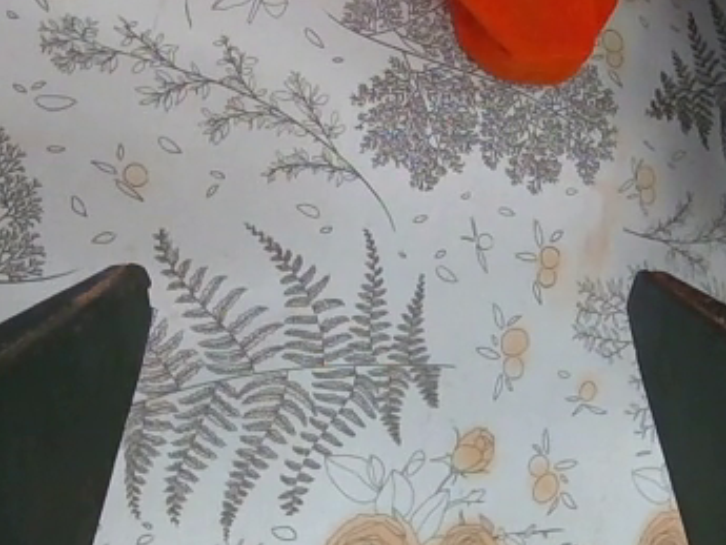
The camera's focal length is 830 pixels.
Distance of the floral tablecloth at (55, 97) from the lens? 25 cm
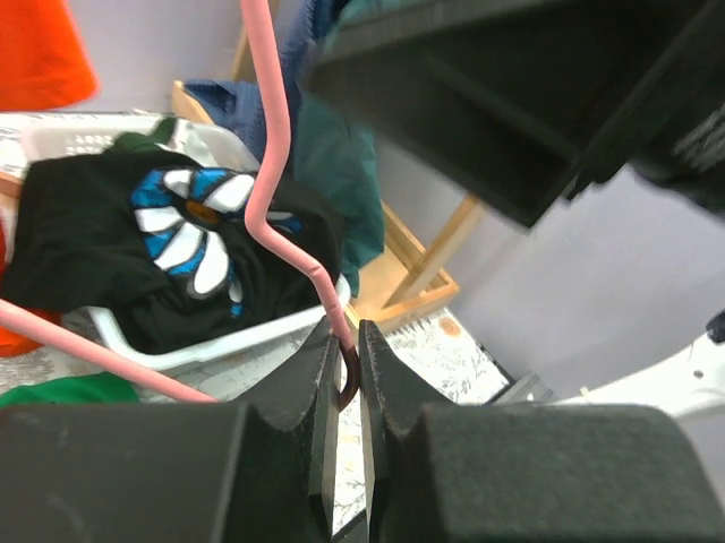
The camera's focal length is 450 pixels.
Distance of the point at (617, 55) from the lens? 11 cm
